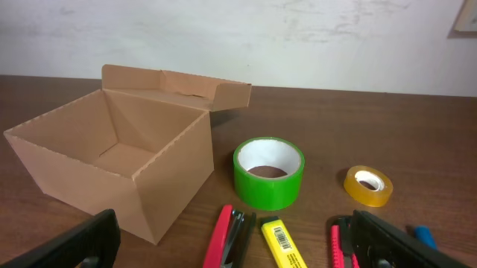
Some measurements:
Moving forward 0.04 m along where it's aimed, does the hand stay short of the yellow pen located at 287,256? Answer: Yes
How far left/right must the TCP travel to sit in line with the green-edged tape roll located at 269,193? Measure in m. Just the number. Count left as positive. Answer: -0.037
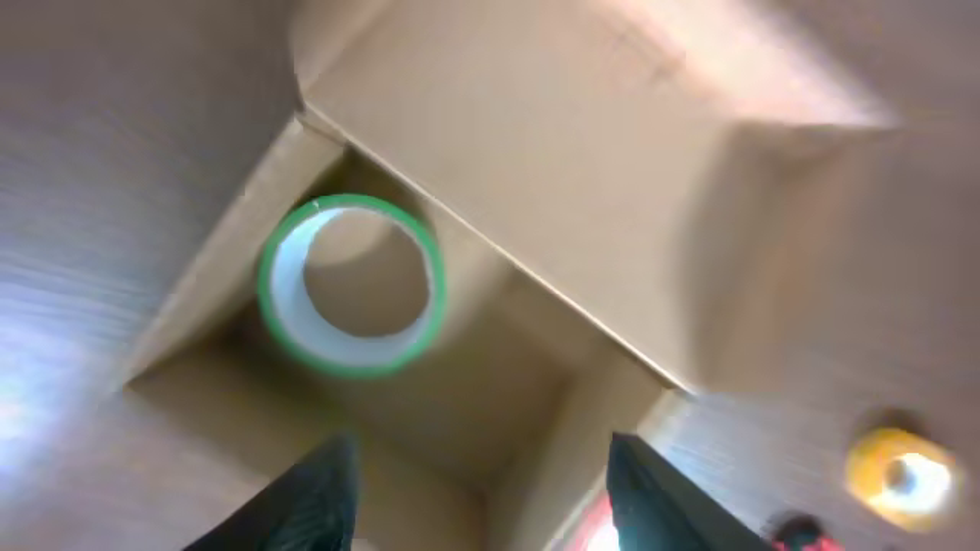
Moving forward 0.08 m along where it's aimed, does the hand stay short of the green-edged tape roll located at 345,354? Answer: Yes
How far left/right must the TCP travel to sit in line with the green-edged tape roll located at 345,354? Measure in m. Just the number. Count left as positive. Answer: 0.080
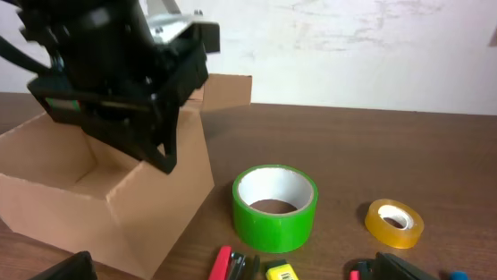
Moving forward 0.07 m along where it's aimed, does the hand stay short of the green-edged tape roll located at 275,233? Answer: Yes
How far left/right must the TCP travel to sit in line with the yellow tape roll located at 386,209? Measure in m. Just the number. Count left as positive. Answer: -0.168
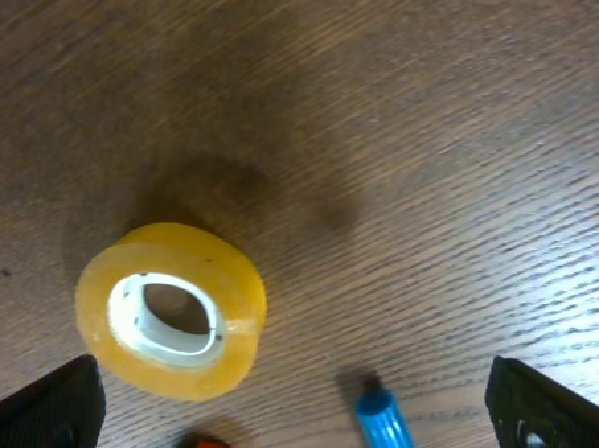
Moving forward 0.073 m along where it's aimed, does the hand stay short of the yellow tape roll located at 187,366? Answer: No
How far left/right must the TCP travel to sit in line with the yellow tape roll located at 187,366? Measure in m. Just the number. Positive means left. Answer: 0.035
